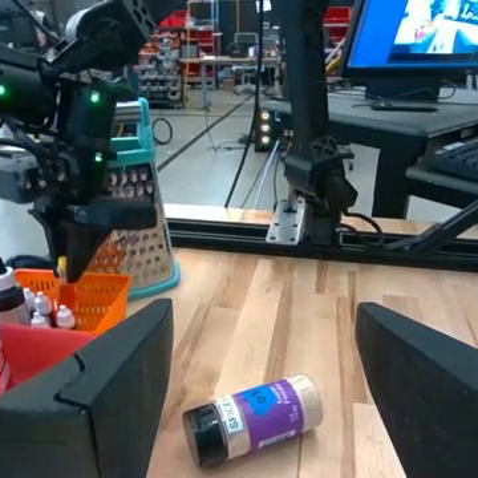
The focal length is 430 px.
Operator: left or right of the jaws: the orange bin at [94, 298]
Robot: left
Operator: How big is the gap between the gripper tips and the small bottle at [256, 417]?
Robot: roughly 260 mm
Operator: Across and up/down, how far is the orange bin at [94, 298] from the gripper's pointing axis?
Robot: 172 mm left; 186 mm down
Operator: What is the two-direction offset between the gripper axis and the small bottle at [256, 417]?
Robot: 13 mm right; 191 mm down
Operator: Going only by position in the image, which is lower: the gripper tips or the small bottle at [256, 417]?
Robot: the small bottle at [256, 417]
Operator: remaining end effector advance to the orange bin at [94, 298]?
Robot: roughly 372 mm
